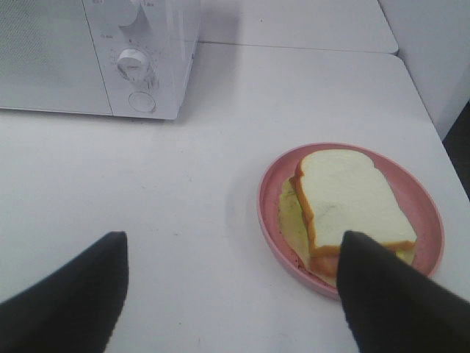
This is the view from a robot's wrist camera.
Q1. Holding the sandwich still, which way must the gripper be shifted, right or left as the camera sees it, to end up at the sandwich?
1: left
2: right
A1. 2

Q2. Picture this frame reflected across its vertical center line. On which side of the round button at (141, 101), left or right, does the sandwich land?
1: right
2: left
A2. 2

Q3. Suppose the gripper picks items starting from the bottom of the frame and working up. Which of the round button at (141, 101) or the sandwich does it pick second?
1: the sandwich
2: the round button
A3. 2

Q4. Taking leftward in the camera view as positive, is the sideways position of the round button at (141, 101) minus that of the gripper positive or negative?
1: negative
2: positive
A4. 2

